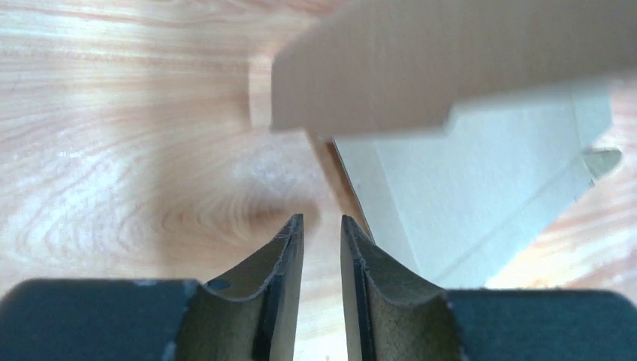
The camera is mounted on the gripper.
Query: So how far away from us is point (x=469, y=251) in this picture?
Result: 21.7 centimetres
Query: Figure out whether point (x=381, y=176) or point (x=295, y=39) is nearer the camera.
Result: Point (x=295, y=39)
Query: I want to know how far point (x=536, y=231) is from the camera.
Result: 25.2 centimetres
Query: Point (x=321, y=300) and point (x=485, y=170): which one is nearer to the camera?
Result: Point (x=321, y=300)
Query: Please tell me the depth of point (x=229, y=60) as seen from the camera.
Result: 13.8 centimetres
